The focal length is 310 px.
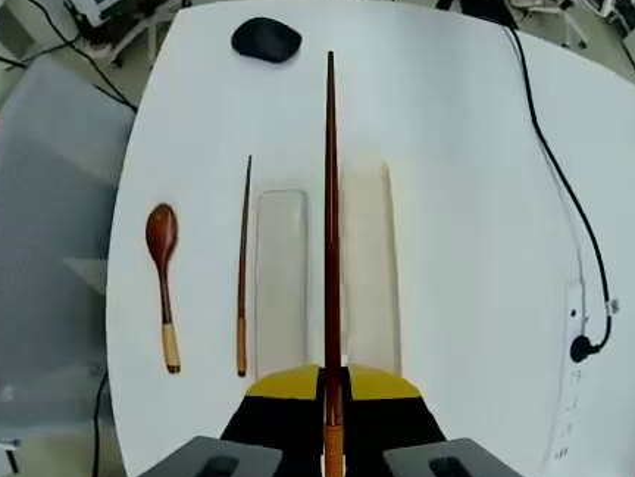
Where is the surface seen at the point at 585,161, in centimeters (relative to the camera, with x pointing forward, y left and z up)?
(33.8, -41.7, 11.6)

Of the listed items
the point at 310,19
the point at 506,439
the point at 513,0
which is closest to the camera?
the point at 506,439

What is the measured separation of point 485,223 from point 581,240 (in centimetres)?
17.3

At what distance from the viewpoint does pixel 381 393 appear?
0.290ft

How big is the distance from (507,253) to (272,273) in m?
0.266

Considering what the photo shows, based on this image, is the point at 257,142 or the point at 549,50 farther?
the point at 549,50

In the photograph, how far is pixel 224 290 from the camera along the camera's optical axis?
30.7 centimetres

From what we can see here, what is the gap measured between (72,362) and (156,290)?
0.184m

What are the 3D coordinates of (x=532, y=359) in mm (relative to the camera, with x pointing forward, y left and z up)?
(290, -259, -150)

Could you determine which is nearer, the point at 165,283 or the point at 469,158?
the point at 165,283

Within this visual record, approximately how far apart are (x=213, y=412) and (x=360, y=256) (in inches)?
9.07

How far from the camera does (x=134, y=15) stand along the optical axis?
1190mm

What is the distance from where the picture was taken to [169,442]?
274 millimetres

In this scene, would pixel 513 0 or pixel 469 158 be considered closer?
pixel 469 158

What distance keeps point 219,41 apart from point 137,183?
23.3cm

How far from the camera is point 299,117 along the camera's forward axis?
0.342 meters

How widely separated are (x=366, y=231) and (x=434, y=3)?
1843 mm

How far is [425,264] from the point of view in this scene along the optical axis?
0.312 meters

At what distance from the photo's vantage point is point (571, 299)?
0.989ft

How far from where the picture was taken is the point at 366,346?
28.8 cm

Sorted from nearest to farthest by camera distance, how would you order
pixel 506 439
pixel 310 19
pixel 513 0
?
pixel 506 439 → pixel 310 19 → pixel 513 0

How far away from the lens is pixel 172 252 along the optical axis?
0.313m

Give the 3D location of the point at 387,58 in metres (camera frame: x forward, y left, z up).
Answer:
(0.361, -0.093, 0.242)
